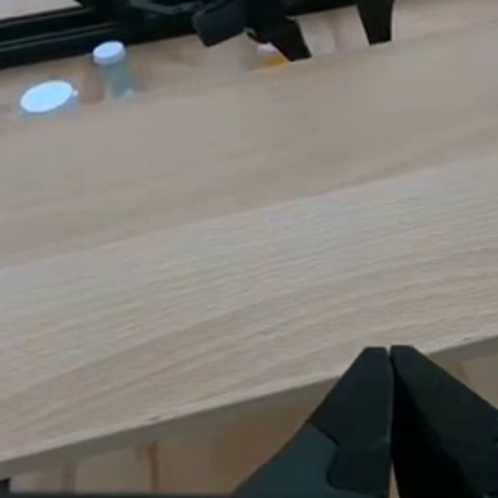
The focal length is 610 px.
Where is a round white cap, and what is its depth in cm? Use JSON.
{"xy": [49, 96], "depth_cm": 43.8}
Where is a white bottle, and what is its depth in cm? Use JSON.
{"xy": [110, 58], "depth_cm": 51.7}
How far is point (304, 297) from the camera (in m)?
0.223
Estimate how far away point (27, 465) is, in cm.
19.5
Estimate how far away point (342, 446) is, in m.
0.068
